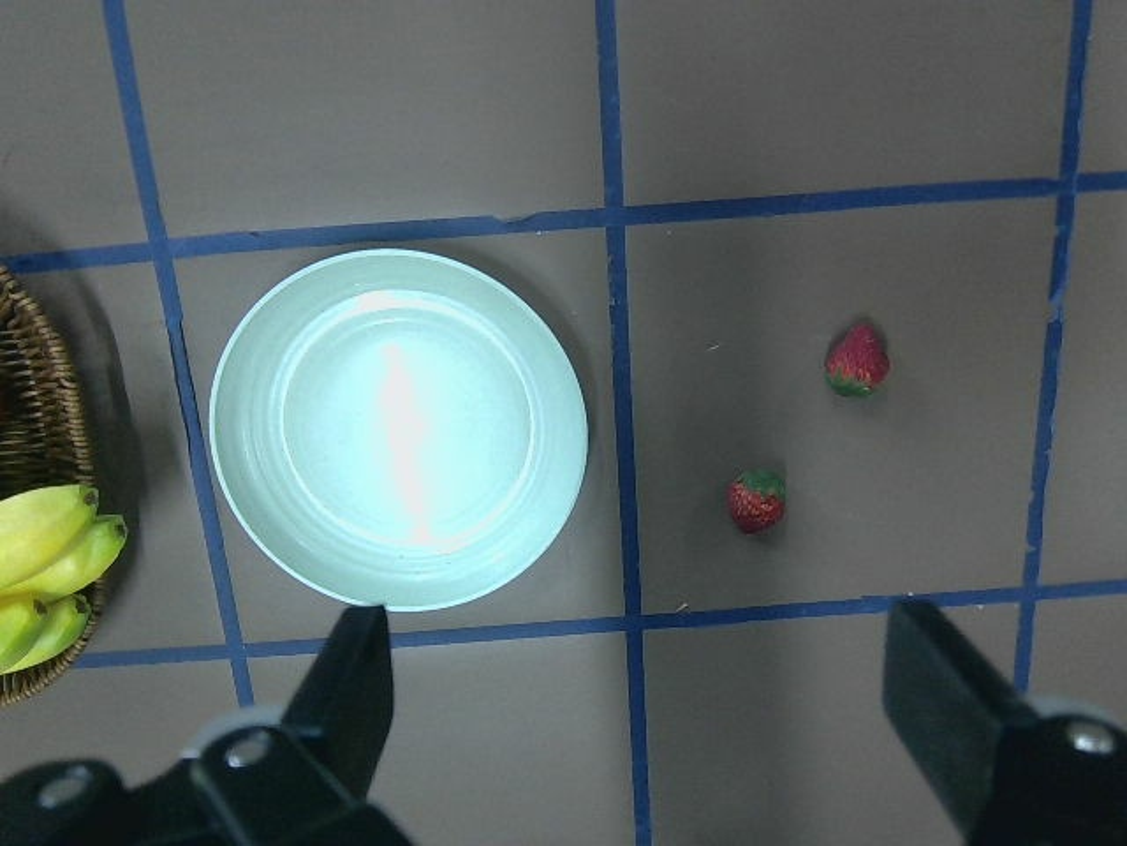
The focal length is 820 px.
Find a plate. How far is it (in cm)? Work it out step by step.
Position in the image: (397, 423)
Edges: (212, 402), (585, 457)
Size in pixels = √((585 - 212)² + (457 - 402)²) = 377 px
Real size ≈ 19.6 cm
Depth = focal length · real size / size in pixels = 820 · 19.6 / 377 = 42.6 cm
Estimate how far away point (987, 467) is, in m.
0.474
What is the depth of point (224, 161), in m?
0.418
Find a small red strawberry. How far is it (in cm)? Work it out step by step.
Position in the image: (758, 494)
Edges: (756, 471), (756, 533)
Size in pixels = 533 - 471 = 62 px
Real size ≈ 3.4 cm
Depth = focal length · real size / size in pixels = 820 · 3.4 / 62 = 45.0 cm
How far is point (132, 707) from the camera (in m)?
0.501
